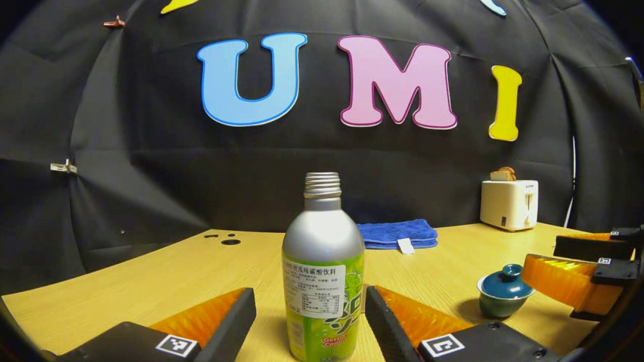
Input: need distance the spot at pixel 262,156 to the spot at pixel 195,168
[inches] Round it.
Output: That's roughly 9 in.
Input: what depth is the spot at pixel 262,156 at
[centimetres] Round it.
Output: Approximately 64 cm.
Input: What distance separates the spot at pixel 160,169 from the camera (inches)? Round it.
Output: 25 in or so.
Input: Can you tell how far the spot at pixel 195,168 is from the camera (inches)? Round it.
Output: Approximately 25 in.
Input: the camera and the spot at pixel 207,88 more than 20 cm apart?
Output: yes
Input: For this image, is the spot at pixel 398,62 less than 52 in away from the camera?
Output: yes
